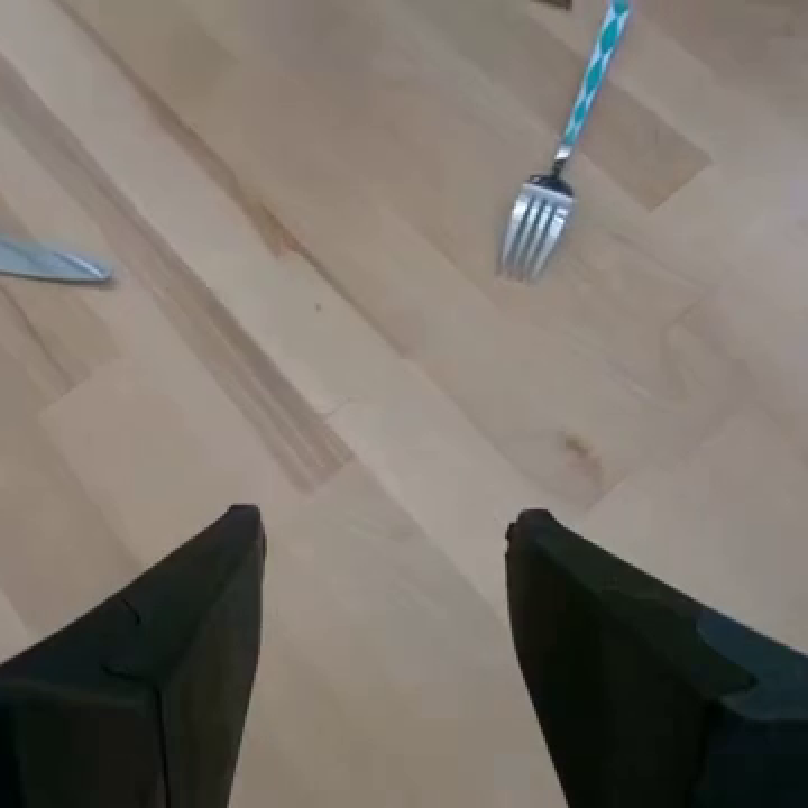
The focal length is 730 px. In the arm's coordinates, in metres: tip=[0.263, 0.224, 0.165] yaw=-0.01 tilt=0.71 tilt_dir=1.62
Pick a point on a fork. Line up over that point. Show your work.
Fork: at (553, 180)
Spot straight below the gripper: (370, 615)
Offset right in the image ≈ 0.089 m
Offset up in the image ≈ 0.194 m
Image right, in the arm's axes = (cos(yaw), sin(yaw)) = (cos(-0.01), sin(-0.01)) = (1.000, -0.010)
Image up, in the arm's axes = (-sin(yaw), cos(yaw)) = (0.010, 1.000)
Move = offset right × image right + offset up × image up = 0.089 × (1.000, -0.010) + 0.194 × (0.010, 1.000) = (0.091, 0.193) m
Target = tip + move = (0.263, 0.224) + (0.091, 0.193) = (0.354, 0.417) m
Length of the move = √(0.091² + 0.193²) = 0.213 m
Lined up before the move (within 0.02 m)? 0.213 ≥ 0.02, so no
